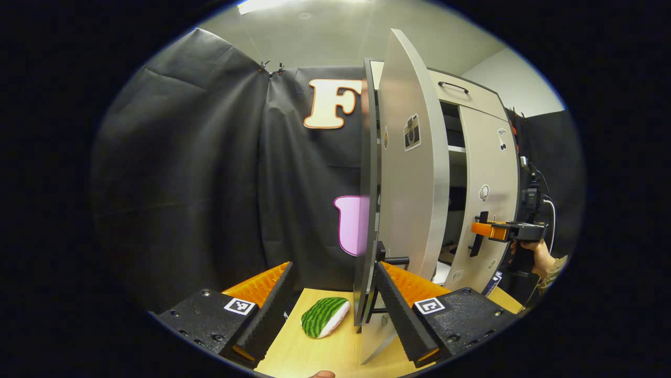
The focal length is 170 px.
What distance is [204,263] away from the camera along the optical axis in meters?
0.354

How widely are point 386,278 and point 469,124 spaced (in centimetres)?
45.5

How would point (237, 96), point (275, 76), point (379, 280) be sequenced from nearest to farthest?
point (379, 280) → point (237, 96) → point (275, 76)

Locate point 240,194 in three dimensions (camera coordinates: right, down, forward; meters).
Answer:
(-0.349, 0.010, 0.554)

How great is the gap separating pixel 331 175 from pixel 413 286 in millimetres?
594

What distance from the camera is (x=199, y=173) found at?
0.365m

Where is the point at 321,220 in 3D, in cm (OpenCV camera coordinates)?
(-5.7, 13.1, 67.8)

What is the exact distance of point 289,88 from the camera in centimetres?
61.7

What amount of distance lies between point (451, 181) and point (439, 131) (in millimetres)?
650

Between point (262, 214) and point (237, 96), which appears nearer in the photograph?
point (237, 96)

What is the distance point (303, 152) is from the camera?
653 millimetres

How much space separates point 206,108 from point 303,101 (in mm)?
423

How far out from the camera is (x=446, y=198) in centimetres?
11.0

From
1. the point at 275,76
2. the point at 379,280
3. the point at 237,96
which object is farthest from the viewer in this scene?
the point at 275,76

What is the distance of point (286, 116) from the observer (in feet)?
2.047

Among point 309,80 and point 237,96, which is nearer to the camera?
point 237,96

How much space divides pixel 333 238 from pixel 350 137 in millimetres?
477

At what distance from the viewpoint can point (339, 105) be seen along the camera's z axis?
626mm

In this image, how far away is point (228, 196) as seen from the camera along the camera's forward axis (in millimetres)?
495

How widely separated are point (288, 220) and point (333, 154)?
0.360 metres

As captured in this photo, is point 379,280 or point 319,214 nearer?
point 379,280

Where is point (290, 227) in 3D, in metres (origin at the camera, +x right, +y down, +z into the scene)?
(-0.188, 0.169, 0.672)

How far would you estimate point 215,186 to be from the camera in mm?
435
